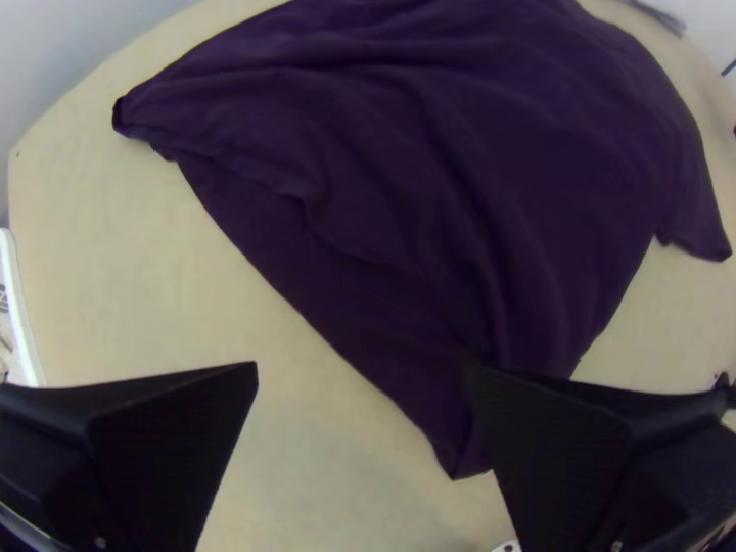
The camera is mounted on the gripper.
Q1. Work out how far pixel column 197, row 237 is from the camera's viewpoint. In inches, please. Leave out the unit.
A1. 9.9

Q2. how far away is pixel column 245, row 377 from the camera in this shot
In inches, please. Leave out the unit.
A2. 3.8

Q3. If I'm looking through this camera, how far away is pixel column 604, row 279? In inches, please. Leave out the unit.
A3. 9.6

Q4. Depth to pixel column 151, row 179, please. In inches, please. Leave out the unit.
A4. 10.3

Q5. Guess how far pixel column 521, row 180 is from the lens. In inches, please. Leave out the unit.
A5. 10.0

